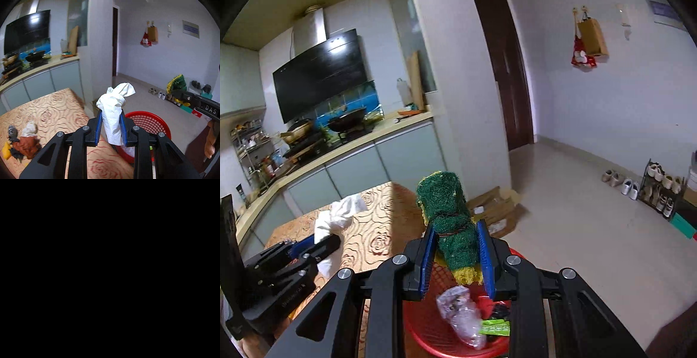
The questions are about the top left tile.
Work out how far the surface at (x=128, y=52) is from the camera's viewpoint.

195.6 cm

